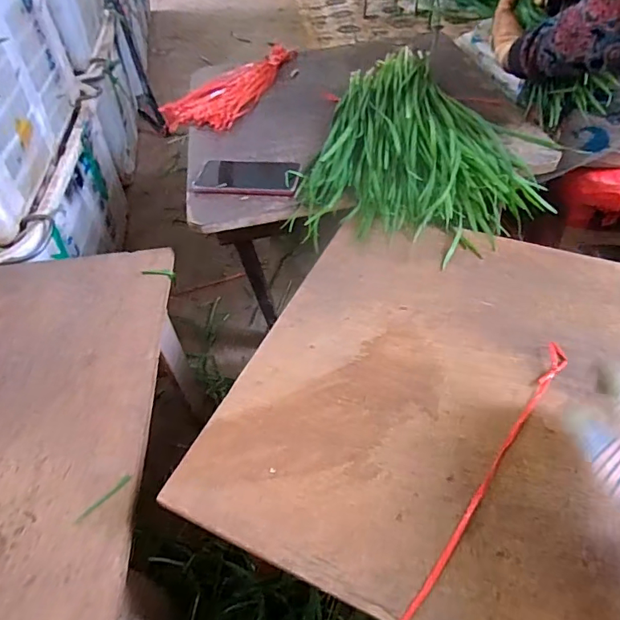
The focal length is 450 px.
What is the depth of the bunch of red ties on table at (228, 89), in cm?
96.5
